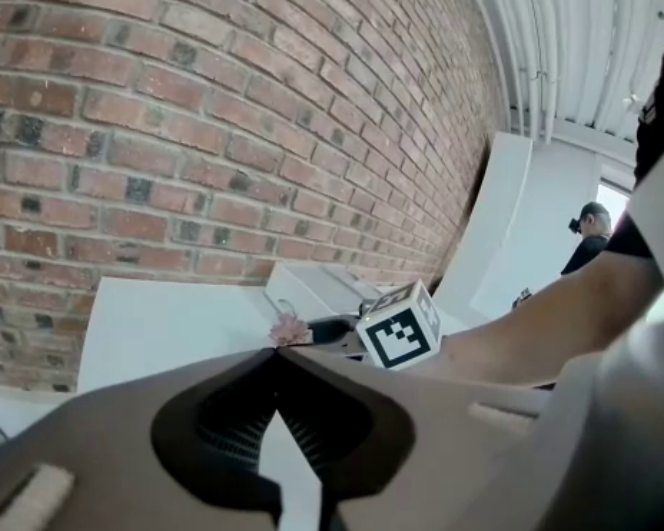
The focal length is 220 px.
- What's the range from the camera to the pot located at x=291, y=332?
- 29.0 cm.
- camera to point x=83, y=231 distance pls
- 20.0 cm.
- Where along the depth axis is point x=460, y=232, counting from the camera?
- 165.1 cm.
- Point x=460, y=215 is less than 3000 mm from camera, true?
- Yes.
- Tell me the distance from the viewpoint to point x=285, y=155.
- 40.1 cm.
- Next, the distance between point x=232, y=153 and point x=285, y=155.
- 11.5 cm.
